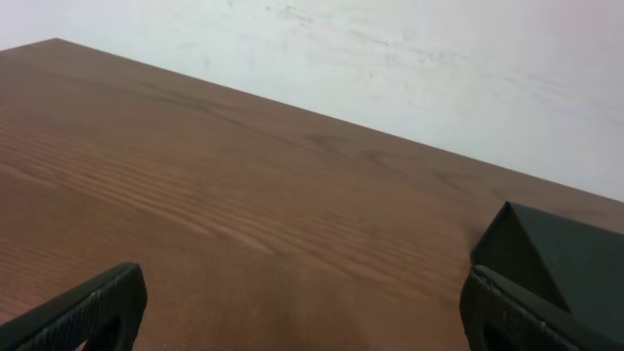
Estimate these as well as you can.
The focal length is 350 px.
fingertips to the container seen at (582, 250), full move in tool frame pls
Right by 9.7in, down by 5.2in, forward by 6.5in.
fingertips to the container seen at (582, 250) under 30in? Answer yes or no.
Yes.
